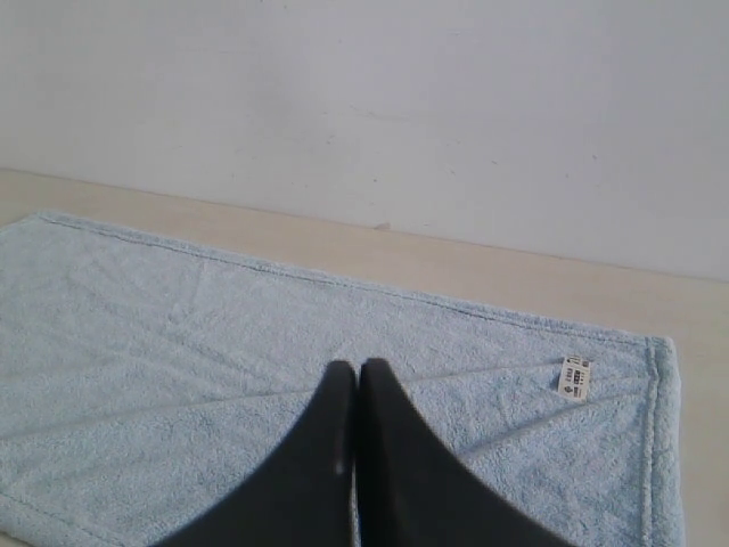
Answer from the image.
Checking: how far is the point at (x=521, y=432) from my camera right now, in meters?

About 0.386 meters.

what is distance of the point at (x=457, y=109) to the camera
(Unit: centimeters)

Its depth is about 64.6 centimeters.

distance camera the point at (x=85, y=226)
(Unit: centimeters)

I'd estimate 69.0 centimeters.

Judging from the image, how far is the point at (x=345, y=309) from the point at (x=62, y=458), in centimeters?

My estimate is 25.6 centimeters.

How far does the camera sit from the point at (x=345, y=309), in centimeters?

It's 53.1 centimeters away.

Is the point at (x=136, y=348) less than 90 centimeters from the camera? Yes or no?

yes

